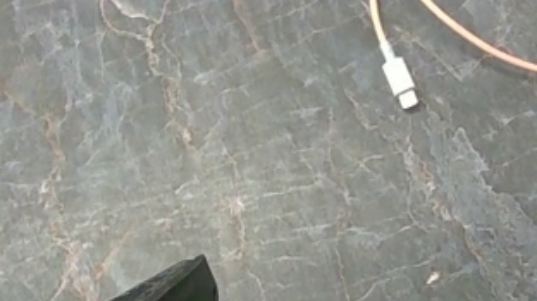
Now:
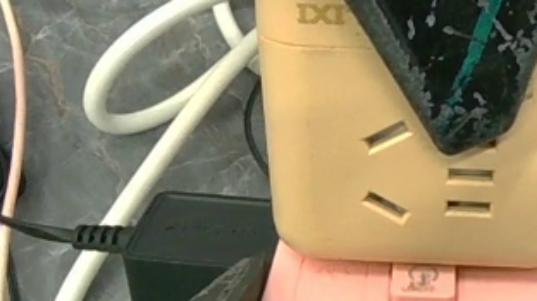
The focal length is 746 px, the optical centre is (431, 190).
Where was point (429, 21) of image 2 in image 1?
moved
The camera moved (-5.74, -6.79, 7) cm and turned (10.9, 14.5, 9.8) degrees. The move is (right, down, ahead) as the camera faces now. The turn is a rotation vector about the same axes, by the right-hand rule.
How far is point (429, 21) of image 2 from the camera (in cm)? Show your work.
Match in image 1: it moved, so can't triangulate
Depth: about 10.3 cm
